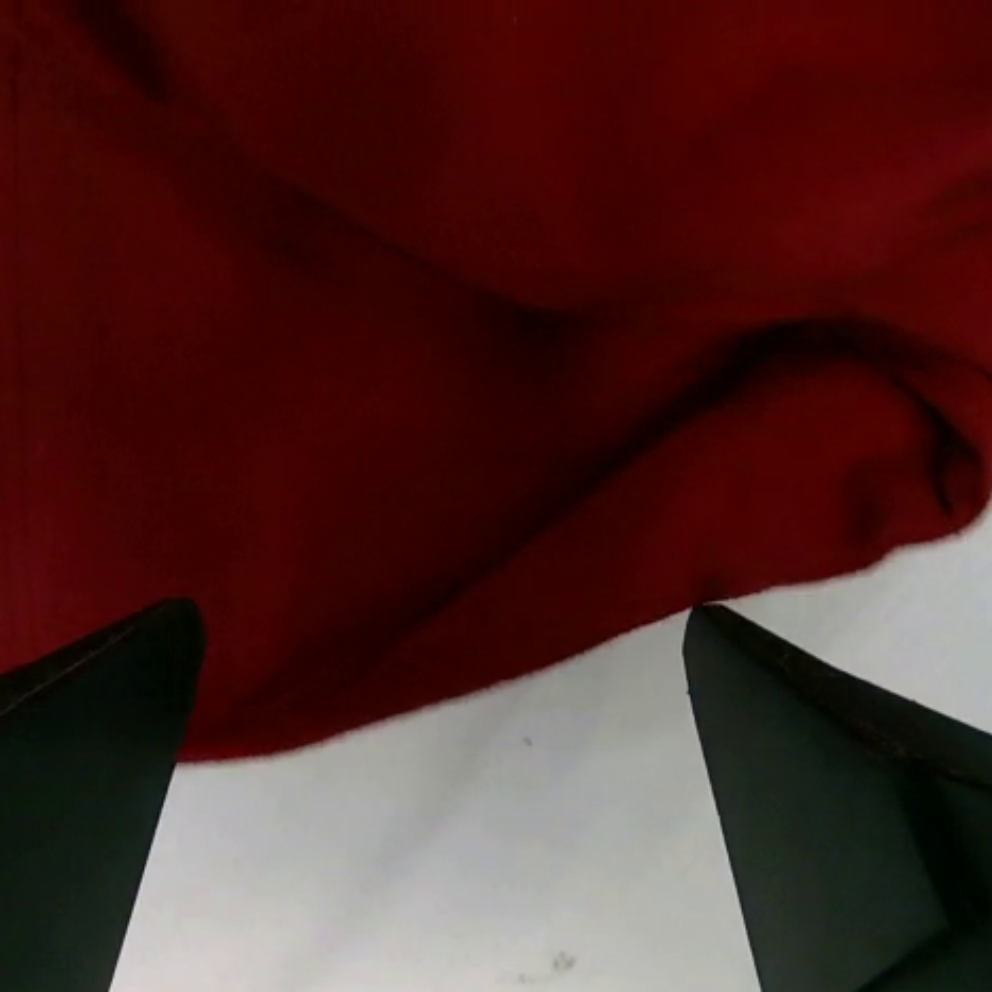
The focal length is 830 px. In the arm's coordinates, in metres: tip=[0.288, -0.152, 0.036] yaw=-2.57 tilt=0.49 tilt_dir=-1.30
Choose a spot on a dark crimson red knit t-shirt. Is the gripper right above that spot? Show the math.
Dark crimson red knit t-shirt: pixel (462, 338)
Where the gripper would land: (433, 578)
Gap right in the image ≈ 0.006 m
Gap up in the image ≈ 0.046 m
Image right, in the arm's axes = (cos(yaw), sin(yaw)) = (cos(-2.57), sin(-2.57)) = (-0.841, -0.541)
Image up, in the arm's axes = (-sin(yaw), cos(yaw)) = (0.541, -0.841)
Move = gap right × image right + gap up × image up = 0.006 × (-0.841, -0.541) + 0.046 × (0.541, -0.841) = (0.020, -0.042) m
Target = tip + move = (0.288, -0.152) + (0.020, -0.042) = (0.308, -0.194) m
Distance to move = √(0.020² + (-0.042)²) = 0.047 m
Lined up (within 0.02 m)? 0.047 ≥ 0.02, so no
